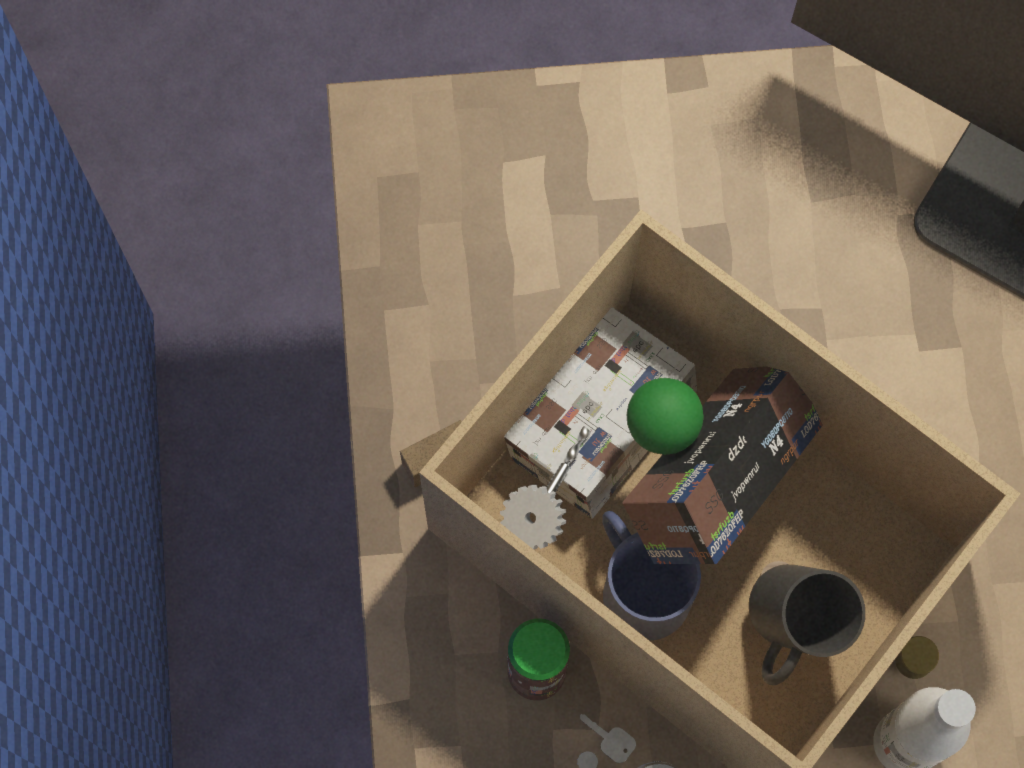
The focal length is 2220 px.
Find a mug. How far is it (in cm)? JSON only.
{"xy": [646, 584], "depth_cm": 203.6}
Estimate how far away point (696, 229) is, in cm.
213.9
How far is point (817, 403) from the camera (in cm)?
198.1
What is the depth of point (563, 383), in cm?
202.6
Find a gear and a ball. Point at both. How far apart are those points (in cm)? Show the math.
Gear: pixel (544, 513), depth ~ 195.7 cm
Ball: pixel (664, 416), depth ~ 189.0 cm
Difference across the image ~ 13.3 cm
Depth difference = 195.7 - 189.0 = 6.7 cm
Total distance = sqrt(difference across the image**2 + depth difference**2) = sqrt(13.3**2 + 6.7**2) = 14.9 cm
